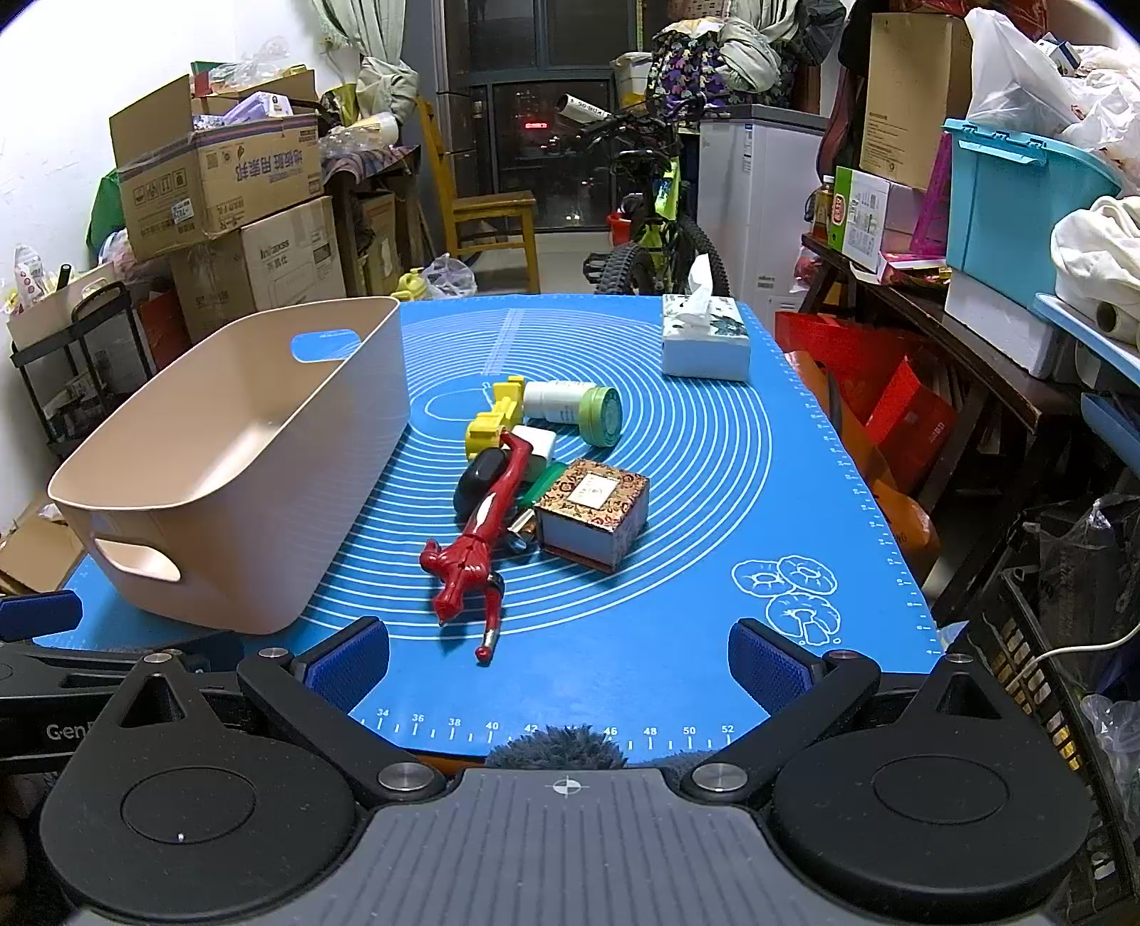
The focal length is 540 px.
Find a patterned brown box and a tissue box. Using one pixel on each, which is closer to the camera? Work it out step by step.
Patterned brown box: pixel (591, 516), depth: about 31.7 cm
Tissue box: pixel (702, 345), depth: about 50.7 cm
Depths: 31.7 < 50.7
Closer: patterned brown box
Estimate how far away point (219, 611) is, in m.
0.260
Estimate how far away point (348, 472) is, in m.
0.343
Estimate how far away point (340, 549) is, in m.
0.352
